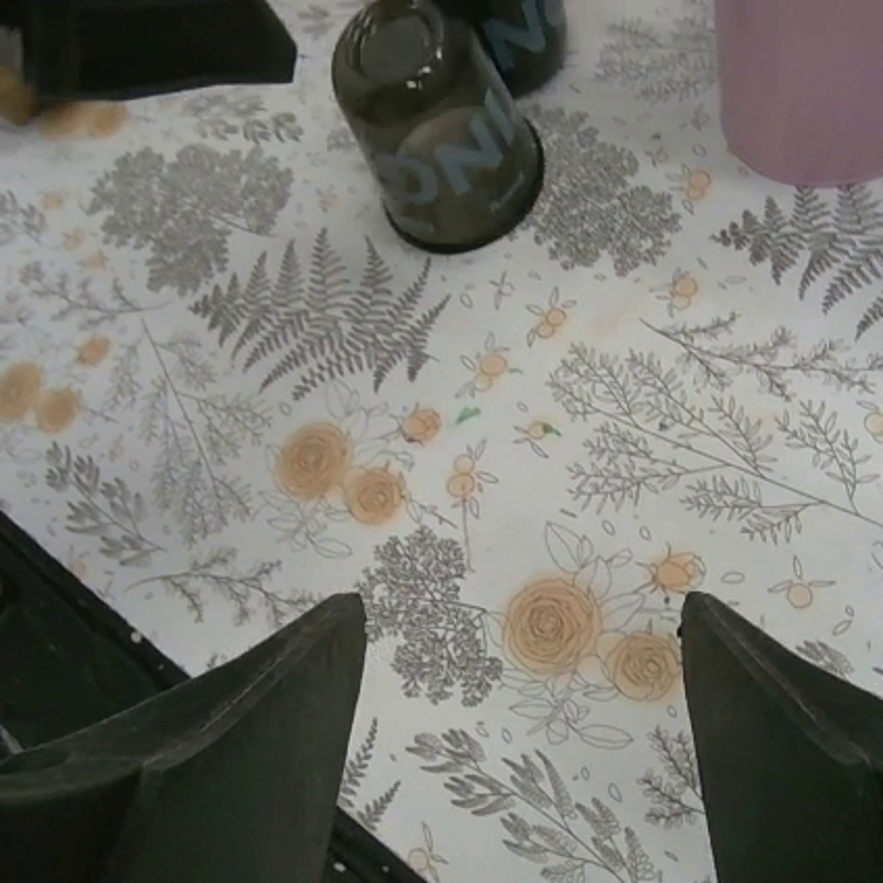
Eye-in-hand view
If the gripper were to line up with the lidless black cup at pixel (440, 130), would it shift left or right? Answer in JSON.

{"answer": "left"}

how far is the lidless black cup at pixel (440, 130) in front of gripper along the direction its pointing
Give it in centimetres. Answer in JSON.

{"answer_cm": 27.1}

